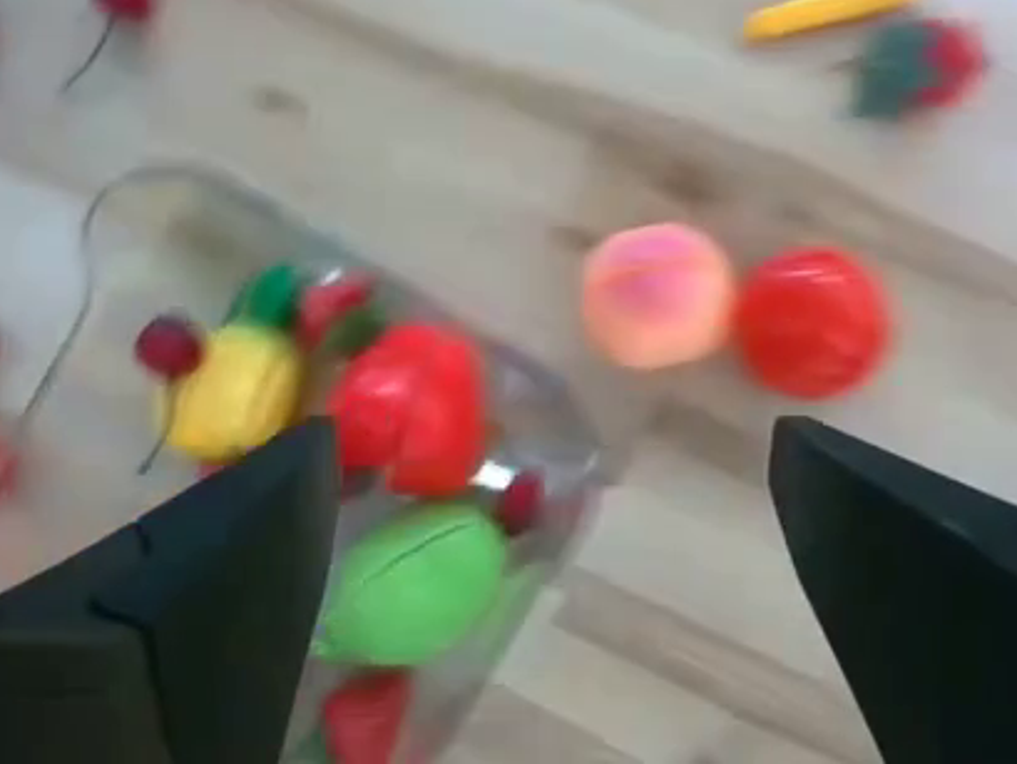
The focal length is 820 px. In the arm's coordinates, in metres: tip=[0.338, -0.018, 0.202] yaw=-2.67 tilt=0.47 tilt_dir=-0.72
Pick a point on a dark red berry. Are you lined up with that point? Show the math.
Dark red berry: at (170, 339)
Where the gripper would land: (625, 401)
Gap right in the picture ≈ -0.155 m
Gap up in the picture ≈ 0.020 m
Picture right, in the arm's axes = (cos(yaw), sin(yaw)) = (cos(-2.67), sin(-2.67)) = (-0.891, -0.454)
Picture up, in the arm's axes = (-sin(yaw), cos(yaw)) = (0.454, -0.891)
Move = gap right · picture right + gap up · picture up = -0.155 · (-0.891, -0.454) + 0.020 · (0.454, -0.891) = (0.147, 0.053) m
Target = tip + move = (0.338, -0.018) + (0.147, 0.053) = (0.485, 0.035) m
Distance to move = √(0.147² + 0.053²) = 0.156 m
Lined up (within 0.02 m)? 0.156 ≥ 0.02, so no
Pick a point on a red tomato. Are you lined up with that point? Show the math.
Red tomato: at (409, 391)
Where the gripper would land: (625, 401)
Gap right in the picture ≈ -0.071 m
Gap up in the picture ≈ 0.004 m
Picture right, in the arm's axes = (cos(yaw), sin(yaw)) = (cos(-2.67), sin(-2.67)) = (-0.891, -0.454)
Picture up, in the arm's axes = (-sin(yaw), cos(yaw)) = (0.454, -0.891)
Move = gap right · picture right + gap up · picture up = -0.071 · (-0.891, -0.454) + 0.004 · (0.454, -0.891) = (0.065, 0.029) m
Target = tip + move = (0.338, -0.018) + (0.065, 0.029) = (0.403, 0.011) m
Distance to move = √(0.065² + 0.029²) = 0.071 m
Lined up (within 0.02 m)? 0.071 ≥ 0.02, so no
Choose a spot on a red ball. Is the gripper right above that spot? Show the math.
Red ball: at (811, 327)
Where the gripper would land: (625, 401)
Gap right in the picture ≈ 0.064 m
Gap up in the picture ≈ 0.026 m
Picture right, in the arm's axes = (cos(yaw), sin(yaw)) = (cos(-2.67), sin(-2.67)) = (-0.891, -0.454)
Picture up, in the arm's axes = (-sin(yaw), cos(yaw)) = (0.454, -0.891)
Move = gap right · picture right + gap up · picture up = 0.064 · (-0.891, -0.454) + 0.026 · (0.454, -0.891) = (-0.045, -0.052) m
Target = tip + move = (0.338, -0.018) + (-0.045, -0.052) = (0.293, -0.070) m
Distance to move = √((-0.045)² + (-0.052)²) = 0.069 m
Lined up (within 0.02 m)? 0.069 ≥ 0.02, so no
